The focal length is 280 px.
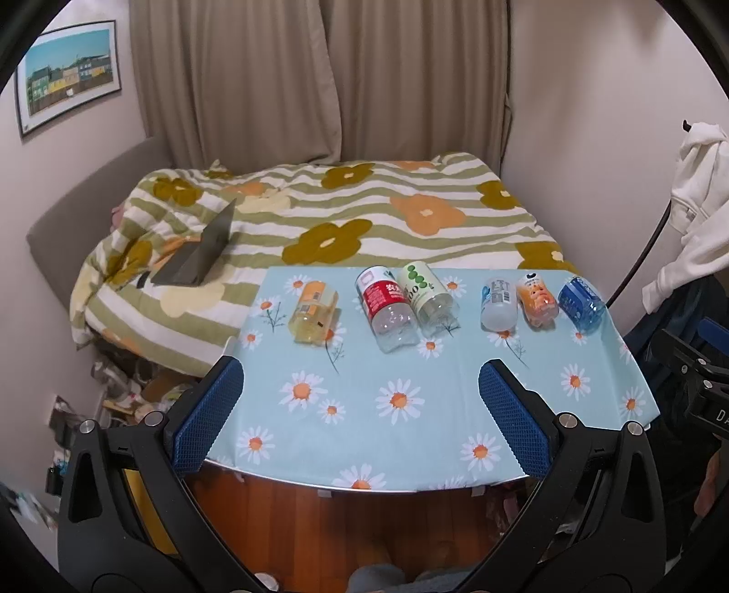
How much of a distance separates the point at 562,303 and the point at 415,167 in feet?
3.834

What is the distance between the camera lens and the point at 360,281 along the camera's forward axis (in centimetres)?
46.0

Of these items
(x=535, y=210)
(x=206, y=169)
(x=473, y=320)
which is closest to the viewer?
(x=473, y=320)

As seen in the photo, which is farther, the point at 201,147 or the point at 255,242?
the point at 201,147

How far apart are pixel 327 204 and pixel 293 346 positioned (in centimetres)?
83.9

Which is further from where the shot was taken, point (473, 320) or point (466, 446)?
point (473, 320)

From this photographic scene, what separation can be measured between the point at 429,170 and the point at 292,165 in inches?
29.84

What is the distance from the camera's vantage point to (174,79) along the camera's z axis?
103.2cm

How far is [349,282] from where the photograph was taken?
0.523m

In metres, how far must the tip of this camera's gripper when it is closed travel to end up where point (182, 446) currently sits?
0.090

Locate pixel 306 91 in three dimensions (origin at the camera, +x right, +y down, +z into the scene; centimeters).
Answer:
(-29.7, -100.3, 122.9)

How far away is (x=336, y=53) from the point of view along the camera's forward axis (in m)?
1.094

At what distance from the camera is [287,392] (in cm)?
36.3

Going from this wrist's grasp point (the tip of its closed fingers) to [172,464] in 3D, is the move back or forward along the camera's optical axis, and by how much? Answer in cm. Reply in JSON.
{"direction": "back", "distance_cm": 7.8}

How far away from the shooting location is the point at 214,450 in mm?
278

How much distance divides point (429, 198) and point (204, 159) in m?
1.431

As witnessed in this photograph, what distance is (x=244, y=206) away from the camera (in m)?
1.104

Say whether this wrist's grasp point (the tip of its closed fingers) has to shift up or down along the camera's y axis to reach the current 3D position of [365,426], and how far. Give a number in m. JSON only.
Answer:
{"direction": "down", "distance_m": 0.152}

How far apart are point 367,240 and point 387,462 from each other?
688 millimetres

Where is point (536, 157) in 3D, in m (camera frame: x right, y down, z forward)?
(0.855, -0.601, 1.088)

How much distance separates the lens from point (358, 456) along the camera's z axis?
0.294 metres

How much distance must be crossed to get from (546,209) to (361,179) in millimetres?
893

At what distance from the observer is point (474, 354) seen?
0.396 m

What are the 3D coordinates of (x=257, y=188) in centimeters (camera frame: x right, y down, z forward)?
(-50.2, -43.8, 122.8)

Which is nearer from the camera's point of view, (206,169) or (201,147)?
(201,147)

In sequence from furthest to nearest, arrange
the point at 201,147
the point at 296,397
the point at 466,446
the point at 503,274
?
the point at 201,147, the point at 503,274, the point at 296,397, the point at 466,446

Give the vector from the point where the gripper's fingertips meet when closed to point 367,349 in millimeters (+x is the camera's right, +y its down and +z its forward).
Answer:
(9, 70, 285)
